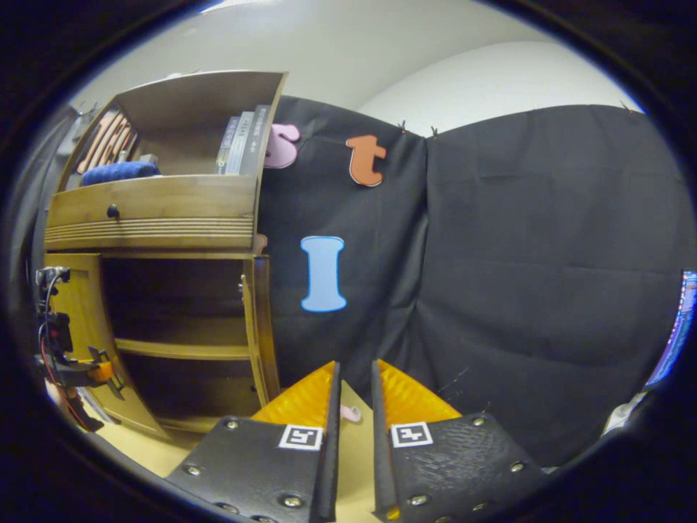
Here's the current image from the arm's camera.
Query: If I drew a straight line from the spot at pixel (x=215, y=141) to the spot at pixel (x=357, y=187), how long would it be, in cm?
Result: roughly 59.1 centimeters
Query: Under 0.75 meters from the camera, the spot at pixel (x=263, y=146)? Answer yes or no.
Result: yes
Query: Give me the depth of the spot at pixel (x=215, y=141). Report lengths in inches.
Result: roughly 24.0 inches
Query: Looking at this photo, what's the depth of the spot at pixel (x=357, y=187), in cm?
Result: roughly 89.2 centimeters
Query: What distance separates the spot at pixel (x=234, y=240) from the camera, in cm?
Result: roughly 34.3 centimeters
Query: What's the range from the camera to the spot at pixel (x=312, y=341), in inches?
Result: roughly 32.7 inches
